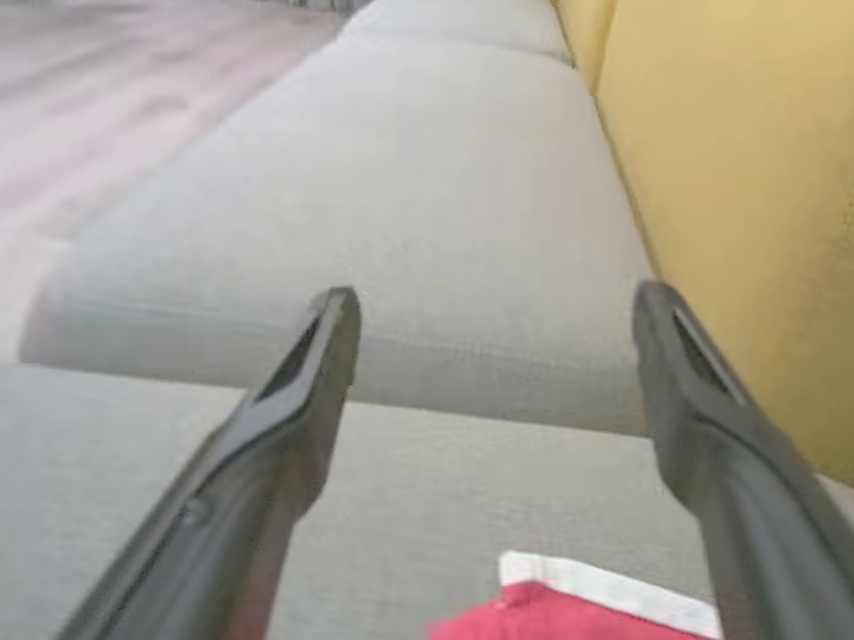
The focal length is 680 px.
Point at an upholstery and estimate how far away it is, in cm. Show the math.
Pixel: (408, 180)
Edges: (138, 190), (643, 250)
Size in the image = √((643 - 138)² + (250 - 190)²) = 509 px
Real size ≈ 51.1 cm
Depth = focal length × real size / size in the image = 680 × 51.1 / 509 = 68.3 cm
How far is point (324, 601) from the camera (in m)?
0.29
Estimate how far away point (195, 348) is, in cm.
52.9
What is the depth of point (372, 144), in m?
0.81
